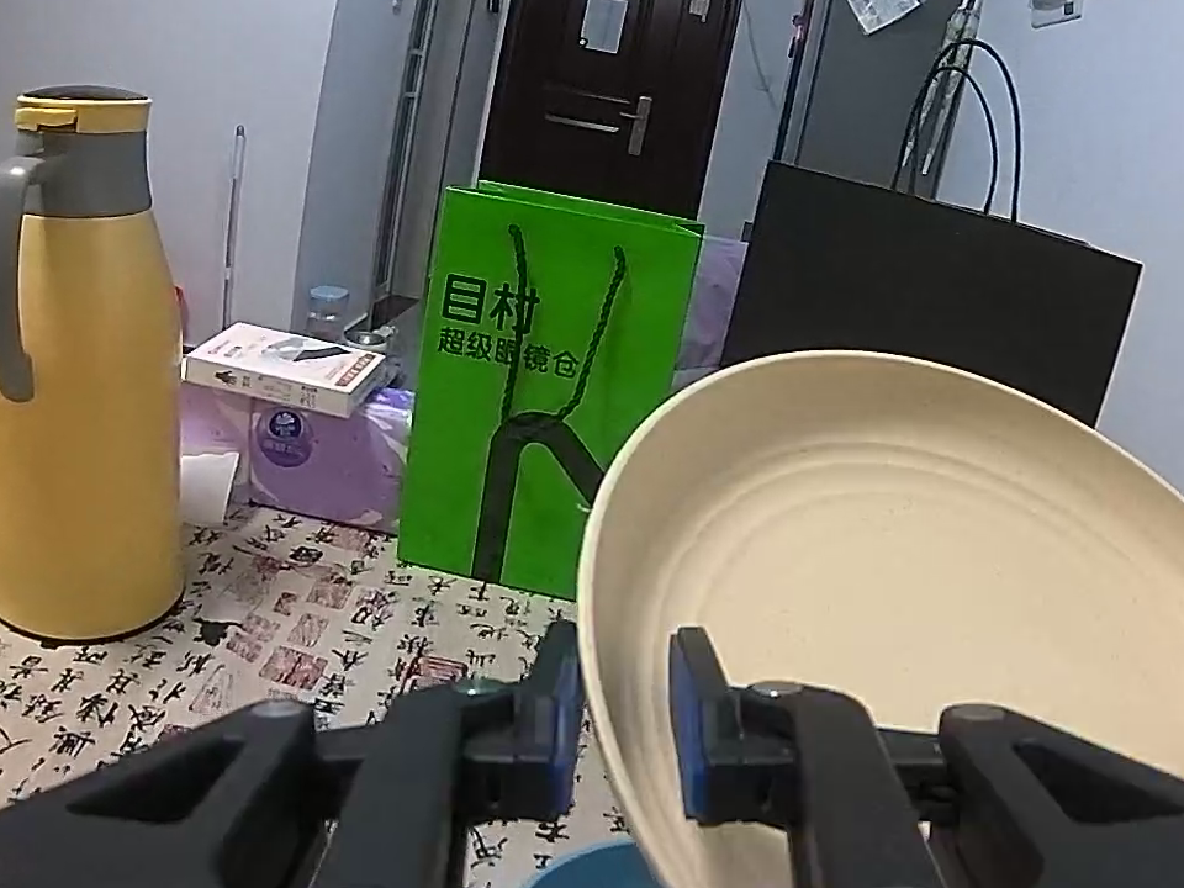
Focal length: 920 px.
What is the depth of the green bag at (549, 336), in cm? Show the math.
Real span ≈ 28.8 cm
Opposite edges: (500, 581), (577, 197)
Apparent span = √((577 - 500)² + (581 - 197)²) = 392 px
Depth = focal length × real span / apparent span = 920 × 28.8 / 392 = 67.6 cm
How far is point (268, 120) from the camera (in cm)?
273.2
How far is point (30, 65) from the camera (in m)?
2.659
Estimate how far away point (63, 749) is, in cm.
40.8
